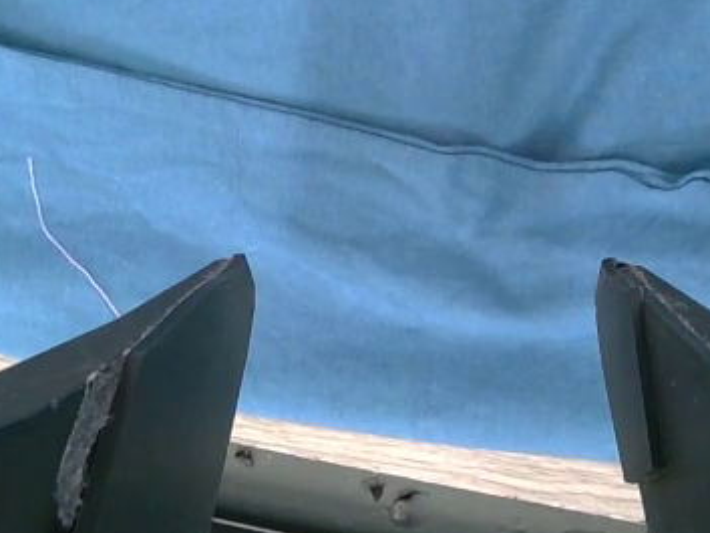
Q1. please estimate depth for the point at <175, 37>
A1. Approx. 221 millimeters.

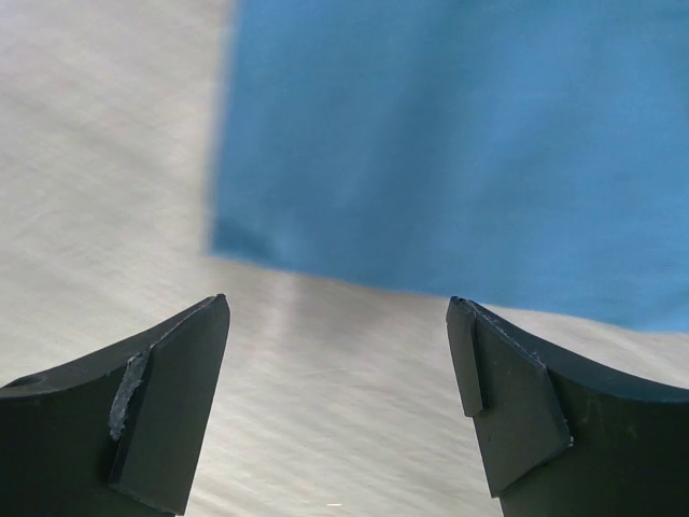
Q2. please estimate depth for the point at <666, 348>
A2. Approx. 184 millimeters.

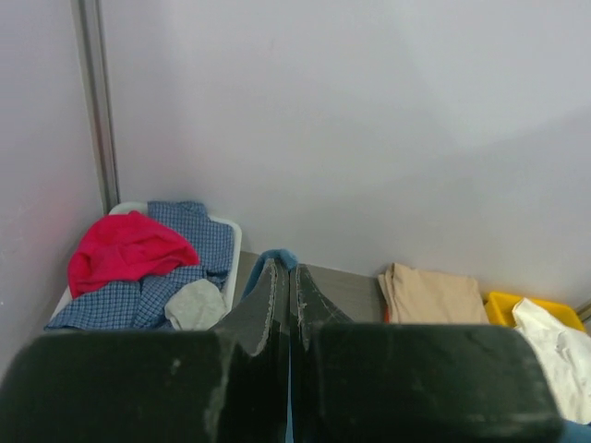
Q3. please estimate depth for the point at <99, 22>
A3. Approx. 528 millimeters.

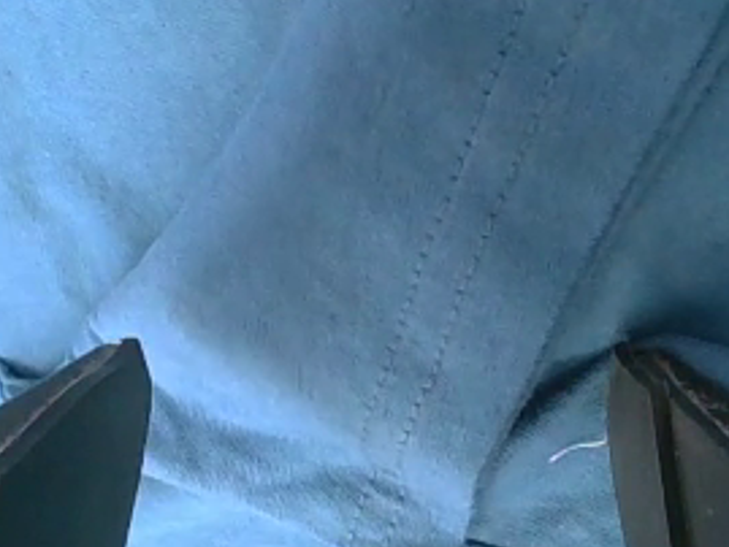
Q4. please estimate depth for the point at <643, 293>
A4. Approx. 137 millimeters.

